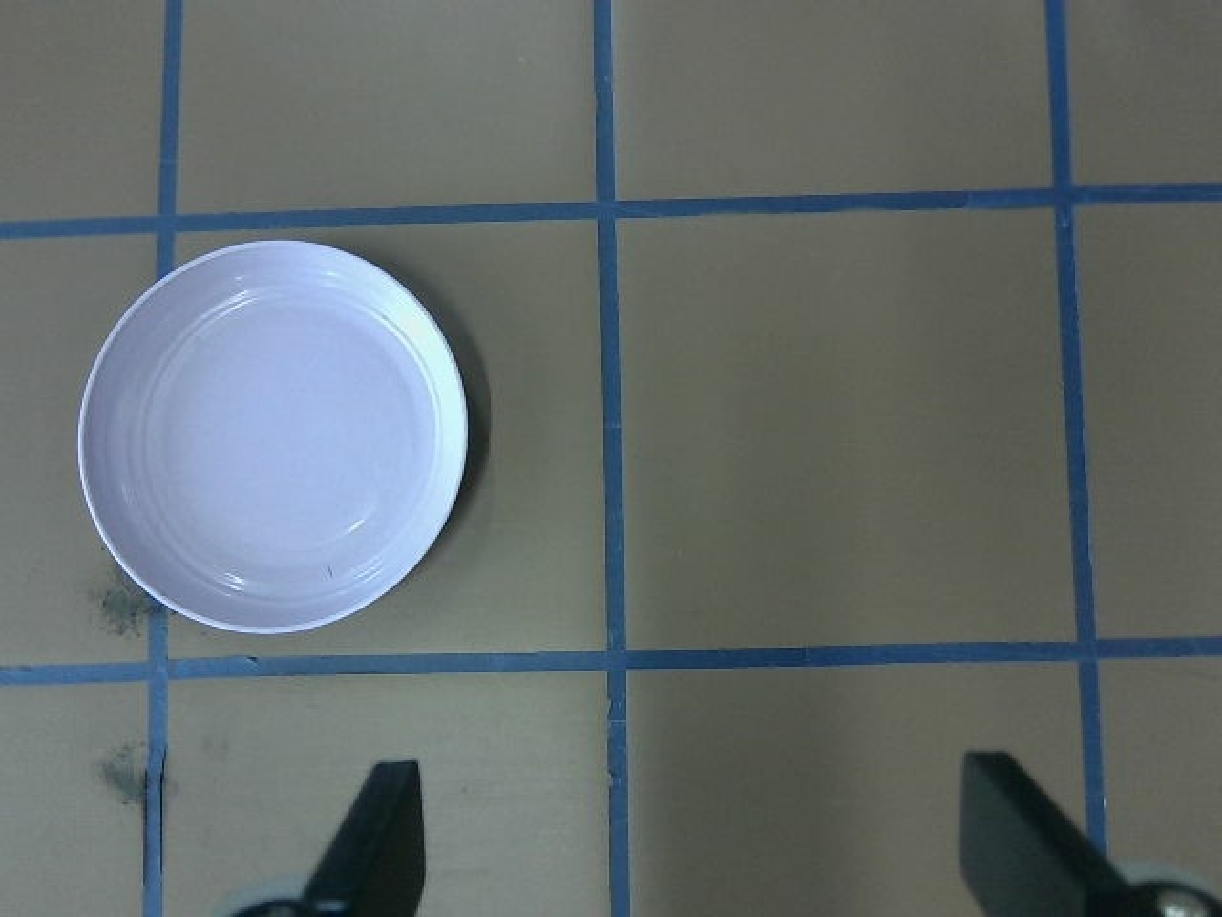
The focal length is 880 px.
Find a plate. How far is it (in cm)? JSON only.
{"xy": [273, 430], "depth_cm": 46.4}
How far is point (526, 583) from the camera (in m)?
0.46
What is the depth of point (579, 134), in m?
0.47
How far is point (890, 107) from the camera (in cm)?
47.2
